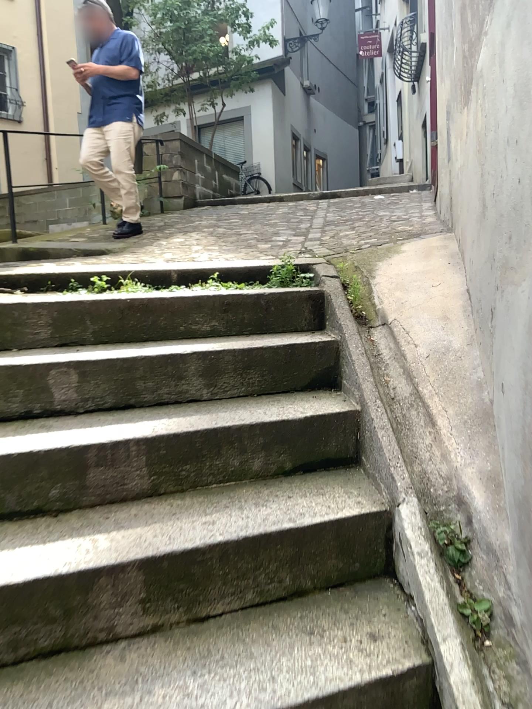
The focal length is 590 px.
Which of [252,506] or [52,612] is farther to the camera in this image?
[252,506]

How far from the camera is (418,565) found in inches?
53.4

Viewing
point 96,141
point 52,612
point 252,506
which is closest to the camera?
point 52,612

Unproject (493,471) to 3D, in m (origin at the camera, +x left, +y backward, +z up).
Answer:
(-0.56, -1.45, -0.30)

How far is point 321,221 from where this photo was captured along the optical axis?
4094 millimetres

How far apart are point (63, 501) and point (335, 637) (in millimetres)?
772

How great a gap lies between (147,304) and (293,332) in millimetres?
583

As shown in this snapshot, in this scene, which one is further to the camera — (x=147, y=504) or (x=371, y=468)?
(x=371, y=468)

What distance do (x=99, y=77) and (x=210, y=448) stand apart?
141 inches

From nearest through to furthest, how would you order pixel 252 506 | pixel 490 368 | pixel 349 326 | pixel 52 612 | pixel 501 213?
pixel 52 612
pixel 501 213
pixel 252 506
pixel 490 368
pixel 349 326

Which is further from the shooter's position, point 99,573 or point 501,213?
point 501,213

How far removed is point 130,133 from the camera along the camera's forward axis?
439 cm

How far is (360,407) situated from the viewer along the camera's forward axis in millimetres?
1853

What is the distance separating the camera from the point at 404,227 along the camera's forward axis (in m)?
3.44

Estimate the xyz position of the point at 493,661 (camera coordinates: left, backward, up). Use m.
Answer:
(-0.46, -1.19, -0.63)

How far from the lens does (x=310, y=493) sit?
5.30 ft

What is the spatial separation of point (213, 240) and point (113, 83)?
1.56 m

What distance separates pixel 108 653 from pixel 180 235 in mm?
3176

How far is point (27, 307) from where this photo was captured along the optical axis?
214cm

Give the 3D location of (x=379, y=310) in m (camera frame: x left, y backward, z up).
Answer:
(-0.44, -2.26, 0.14)

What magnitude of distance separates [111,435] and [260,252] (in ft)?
6.08

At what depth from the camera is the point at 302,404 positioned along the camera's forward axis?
6.12 feet

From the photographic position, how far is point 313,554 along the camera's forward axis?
4.85ft
